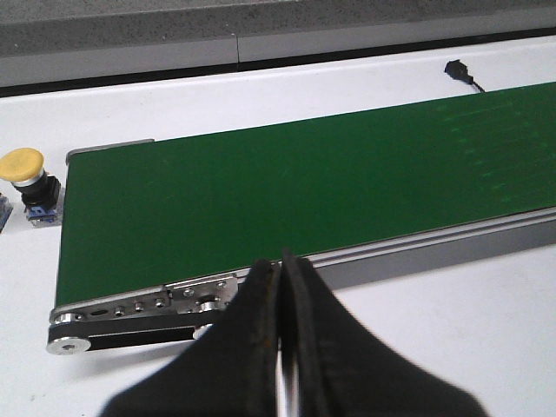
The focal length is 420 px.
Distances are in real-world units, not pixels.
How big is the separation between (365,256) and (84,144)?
34.4 centimetres

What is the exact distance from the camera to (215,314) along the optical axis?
1.064ft

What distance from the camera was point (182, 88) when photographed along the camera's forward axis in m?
0.557

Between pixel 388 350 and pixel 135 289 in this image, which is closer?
pixel 388 350

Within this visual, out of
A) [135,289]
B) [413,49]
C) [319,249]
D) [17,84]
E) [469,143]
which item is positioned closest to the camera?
[135,289]

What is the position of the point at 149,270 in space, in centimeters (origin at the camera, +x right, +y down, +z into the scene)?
(-9.6, 6.0, 31.7)

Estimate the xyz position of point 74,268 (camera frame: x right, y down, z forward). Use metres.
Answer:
(-0.151, 0.059, 0.318)

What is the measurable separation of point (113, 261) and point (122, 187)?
7.3 cm

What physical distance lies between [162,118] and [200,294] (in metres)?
0.272

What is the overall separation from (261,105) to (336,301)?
0.465 m

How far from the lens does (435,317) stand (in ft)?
1.204

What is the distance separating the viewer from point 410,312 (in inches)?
14.56

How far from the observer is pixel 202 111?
0.529 metres

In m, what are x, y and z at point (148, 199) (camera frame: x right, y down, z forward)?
(-0.110, 0.009, 0.360)

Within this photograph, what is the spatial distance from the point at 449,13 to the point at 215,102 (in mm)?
337

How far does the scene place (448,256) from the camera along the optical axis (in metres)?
0.390

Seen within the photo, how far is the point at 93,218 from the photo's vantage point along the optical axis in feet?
1.141

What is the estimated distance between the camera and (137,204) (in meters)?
0.357

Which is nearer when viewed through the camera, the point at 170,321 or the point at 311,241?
the point at 170,321

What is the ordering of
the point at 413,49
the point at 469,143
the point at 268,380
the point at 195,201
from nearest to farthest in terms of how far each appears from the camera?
the point at 268,380, the point at 195,201, the point at 469,143, the point at 413,49

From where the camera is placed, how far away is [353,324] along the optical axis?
8.2 centimetres

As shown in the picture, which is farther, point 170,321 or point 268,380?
point 170,321

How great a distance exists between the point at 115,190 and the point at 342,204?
19.3 cm
